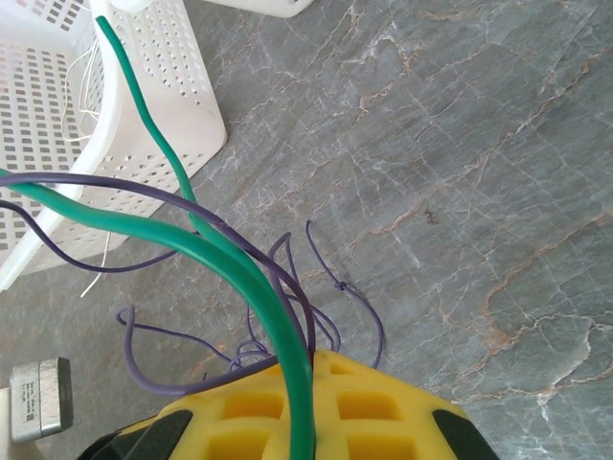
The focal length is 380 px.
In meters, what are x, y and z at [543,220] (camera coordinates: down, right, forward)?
(-0.003, 0.098, 0.156)

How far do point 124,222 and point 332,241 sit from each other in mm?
165

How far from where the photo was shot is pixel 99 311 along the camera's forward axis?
398mm

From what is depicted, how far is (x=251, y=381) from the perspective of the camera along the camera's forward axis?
0.074 meters

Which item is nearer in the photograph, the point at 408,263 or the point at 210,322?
the point at 408,263

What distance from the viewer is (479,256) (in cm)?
17.1

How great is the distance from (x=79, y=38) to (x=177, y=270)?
32.9 centimetres

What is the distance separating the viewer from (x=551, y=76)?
156 millimetres

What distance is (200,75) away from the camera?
273 millimetres

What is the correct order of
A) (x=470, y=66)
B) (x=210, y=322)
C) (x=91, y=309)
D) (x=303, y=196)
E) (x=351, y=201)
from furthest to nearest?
1. (x=91, y=309)
2. (x=210, y=322)
3. (x=303, y=196)
4. (x=351, y=201)
5. (x=470, y=66)

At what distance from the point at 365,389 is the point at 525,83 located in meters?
0.154

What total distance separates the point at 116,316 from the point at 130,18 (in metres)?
0.276

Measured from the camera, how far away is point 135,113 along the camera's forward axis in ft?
0.611

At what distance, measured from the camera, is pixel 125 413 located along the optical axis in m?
0.356

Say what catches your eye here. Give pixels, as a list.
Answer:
- green cable (230, 259)
- purple strand (341, 286)

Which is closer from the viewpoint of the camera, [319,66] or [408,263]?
[408,263]

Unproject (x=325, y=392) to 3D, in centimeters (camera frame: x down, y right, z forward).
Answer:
(3.1, 0.3, 7.0)

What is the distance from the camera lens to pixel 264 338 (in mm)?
250
